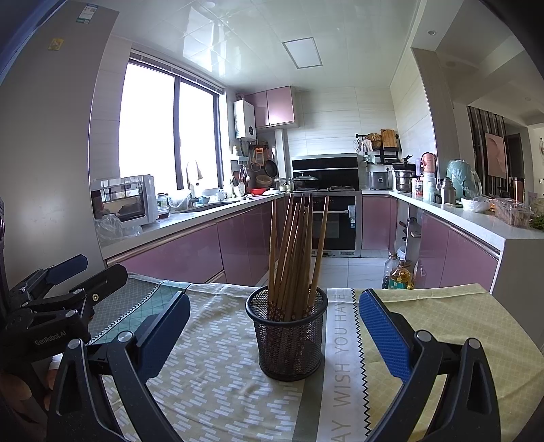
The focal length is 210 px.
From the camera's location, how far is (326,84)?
7.256 ft

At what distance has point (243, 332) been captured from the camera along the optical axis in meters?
0.298

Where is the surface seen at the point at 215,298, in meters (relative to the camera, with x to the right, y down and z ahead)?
(-0.110, 0.123, 0.382)

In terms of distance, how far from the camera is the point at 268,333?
188 millimetres

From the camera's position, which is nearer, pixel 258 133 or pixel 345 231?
pixel 345 231

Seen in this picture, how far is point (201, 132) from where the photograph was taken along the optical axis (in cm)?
200.4

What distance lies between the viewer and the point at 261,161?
278.8 cm

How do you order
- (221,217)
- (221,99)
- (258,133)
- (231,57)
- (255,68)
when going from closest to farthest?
(221,217) < (231,57) < (255,68) < (221,99) < (258,133)

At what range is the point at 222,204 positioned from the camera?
1.857 m

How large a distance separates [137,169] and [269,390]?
1625 mm

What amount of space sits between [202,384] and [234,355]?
0.065 metres

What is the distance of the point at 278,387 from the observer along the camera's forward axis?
0.198m

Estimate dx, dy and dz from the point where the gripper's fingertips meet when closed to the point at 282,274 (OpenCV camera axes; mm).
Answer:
(12, 10, 115)

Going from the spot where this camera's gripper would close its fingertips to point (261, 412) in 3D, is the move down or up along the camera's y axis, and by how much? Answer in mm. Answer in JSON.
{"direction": "down", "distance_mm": 153}

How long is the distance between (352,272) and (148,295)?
1949 mm

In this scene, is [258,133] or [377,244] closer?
[377,244]

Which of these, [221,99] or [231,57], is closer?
[231,57]

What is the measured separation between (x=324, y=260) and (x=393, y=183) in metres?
1.256

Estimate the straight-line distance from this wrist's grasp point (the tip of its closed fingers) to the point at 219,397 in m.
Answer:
0.174

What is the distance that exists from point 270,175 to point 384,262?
6.151 ft

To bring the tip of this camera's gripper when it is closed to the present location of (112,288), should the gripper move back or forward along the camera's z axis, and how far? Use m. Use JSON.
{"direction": "back", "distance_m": 0.020}

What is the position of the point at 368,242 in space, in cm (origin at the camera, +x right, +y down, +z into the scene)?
(111.8, 9.0, 224.8)

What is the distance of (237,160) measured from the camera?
235.9 centimetres

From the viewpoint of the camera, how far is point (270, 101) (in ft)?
7.964

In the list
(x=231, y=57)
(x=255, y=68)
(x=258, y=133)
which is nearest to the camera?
(x=231, y=57)

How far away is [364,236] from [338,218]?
14.76 inches

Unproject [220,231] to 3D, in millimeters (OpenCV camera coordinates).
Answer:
(-310, -25, 1245)
